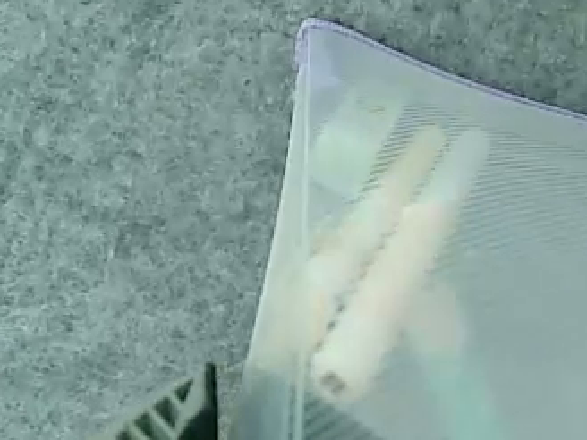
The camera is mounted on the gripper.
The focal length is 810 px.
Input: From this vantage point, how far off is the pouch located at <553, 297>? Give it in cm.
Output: 24.7 cm.
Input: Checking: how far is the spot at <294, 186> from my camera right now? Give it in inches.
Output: 9.6 in.
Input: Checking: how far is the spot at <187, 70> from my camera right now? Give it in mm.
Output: 249 mm.
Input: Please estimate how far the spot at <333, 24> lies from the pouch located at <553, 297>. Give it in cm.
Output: 10.8 cm.
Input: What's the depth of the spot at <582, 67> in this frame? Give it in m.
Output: 0.271 m.
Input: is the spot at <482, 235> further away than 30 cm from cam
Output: No.
